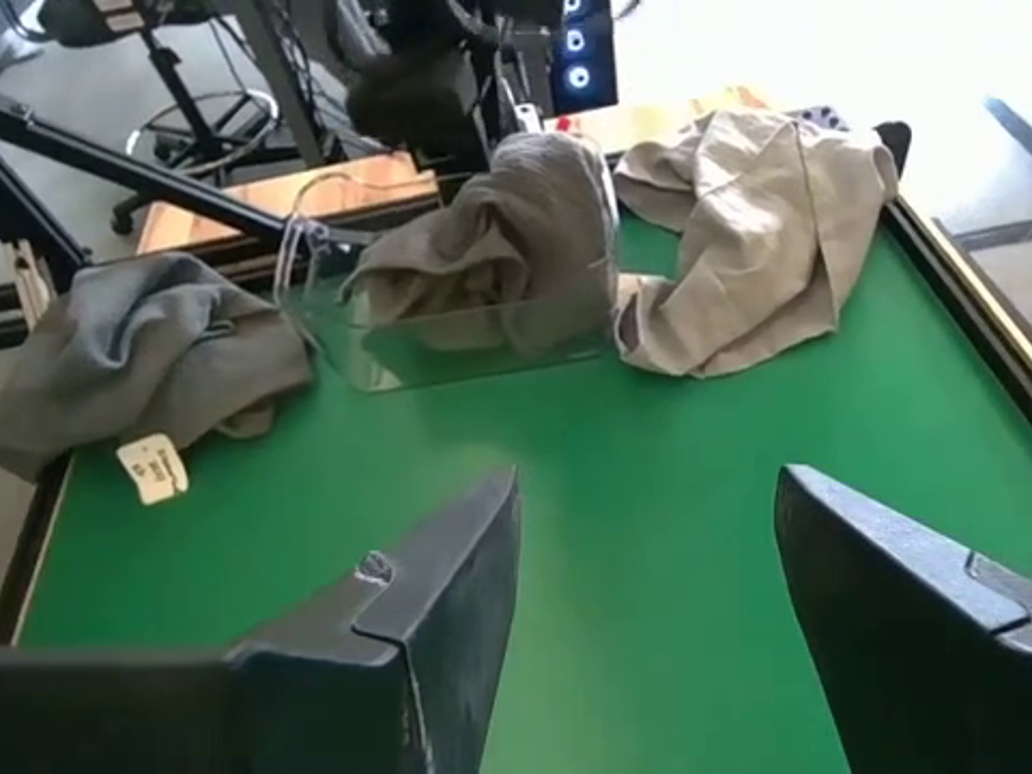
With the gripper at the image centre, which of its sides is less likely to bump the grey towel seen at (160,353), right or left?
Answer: right
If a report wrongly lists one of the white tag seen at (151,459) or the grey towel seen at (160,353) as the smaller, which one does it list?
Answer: the grey towel
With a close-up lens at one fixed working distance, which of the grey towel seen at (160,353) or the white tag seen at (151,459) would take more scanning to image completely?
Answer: the grey towel
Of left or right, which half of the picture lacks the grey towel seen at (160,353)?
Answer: right
